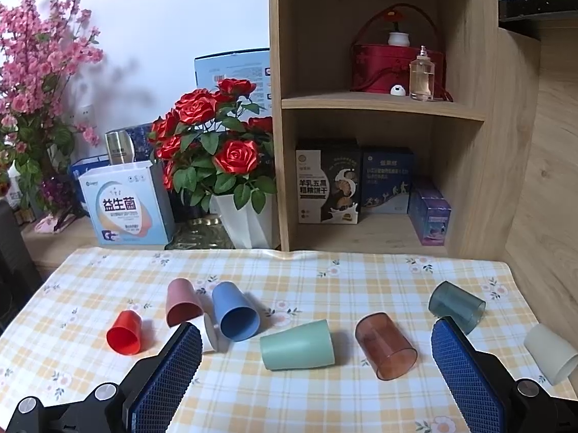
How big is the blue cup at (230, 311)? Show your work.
Real span ≈ 11.0 cm
Endpoints: (213, 289), (251, 337)
Span in the image = √((251 - 213)² + (337 - 289)²) = 61 px
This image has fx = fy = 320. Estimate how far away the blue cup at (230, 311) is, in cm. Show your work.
Distance = focal length × real span / span in the image = 320 × 11.0 / 61 = 57.7 cm
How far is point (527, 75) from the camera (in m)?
0.47
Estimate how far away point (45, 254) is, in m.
0.81
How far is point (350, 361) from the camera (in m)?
0.48
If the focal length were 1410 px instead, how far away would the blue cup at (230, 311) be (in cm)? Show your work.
Distance = focal length × real span / span in the image = 1410 × 11.0 / 61 = 254.3 cm
